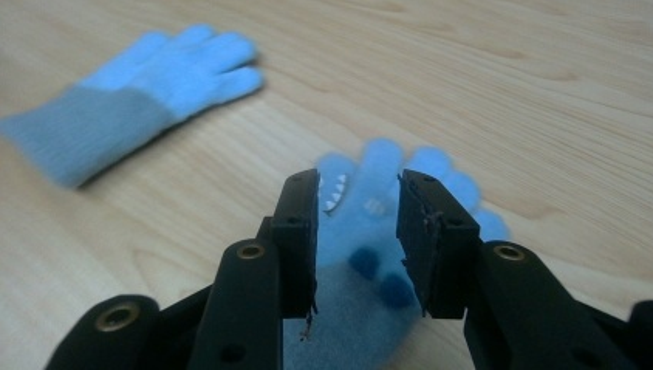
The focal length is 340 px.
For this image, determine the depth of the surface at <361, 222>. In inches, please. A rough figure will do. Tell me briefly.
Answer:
About 6 inches from the camera.
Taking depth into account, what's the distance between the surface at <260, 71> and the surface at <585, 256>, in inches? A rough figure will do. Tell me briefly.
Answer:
Approximately 8 inches.
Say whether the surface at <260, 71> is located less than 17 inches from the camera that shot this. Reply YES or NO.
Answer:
YES
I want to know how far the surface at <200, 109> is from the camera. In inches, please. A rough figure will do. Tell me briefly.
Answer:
7 inches.
